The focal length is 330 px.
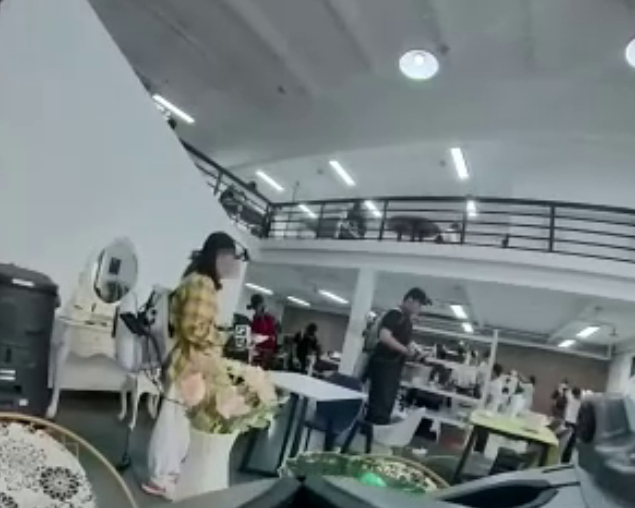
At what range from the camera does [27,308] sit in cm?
154.4

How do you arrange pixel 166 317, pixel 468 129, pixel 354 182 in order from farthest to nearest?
pixel 354 182 → pixel 468 129 → pixel 166 317

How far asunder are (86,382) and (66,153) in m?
1.96

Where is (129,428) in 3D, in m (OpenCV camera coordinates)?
(-1.492, 1.338, 2.116)

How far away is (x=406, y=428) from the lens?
6.195 feet

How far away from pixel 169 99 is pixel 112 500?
267.51 inches

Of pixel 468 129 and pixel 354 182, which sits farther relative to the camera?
pixel 354 182

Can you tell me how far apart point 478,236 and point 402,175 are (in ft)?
5.87

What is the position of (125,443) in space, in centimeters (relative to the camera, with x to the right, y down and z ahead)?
(-137.7, 131.3, 186.2)

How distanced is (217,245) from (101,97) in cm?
198.4

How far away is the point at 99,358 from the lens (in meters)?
2.43

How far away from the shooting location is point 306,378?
95.63 inches

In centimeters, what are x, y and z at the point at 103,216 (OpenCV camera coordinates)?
(-185.5, -38.9, 260.2)

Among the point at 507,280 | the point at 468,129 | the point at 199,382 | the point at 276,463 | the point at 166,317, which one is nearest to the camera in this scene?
the point at 199,382

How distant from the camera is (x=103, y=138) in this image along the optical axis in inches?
101.26

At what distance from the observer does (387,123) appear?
17.645 feet

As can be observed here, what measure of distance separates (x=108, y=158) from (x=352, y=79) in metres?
4.12

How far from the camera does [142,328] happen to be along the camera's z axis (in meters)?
1.66

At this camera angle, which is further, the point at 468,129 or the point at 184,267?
the point at 468,129

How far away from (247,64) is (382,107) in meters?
2.40

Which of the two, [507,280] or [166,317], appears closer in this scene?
[166,317]

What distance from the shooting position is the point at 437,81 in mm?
4792

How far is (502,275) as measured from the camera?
4.16 m
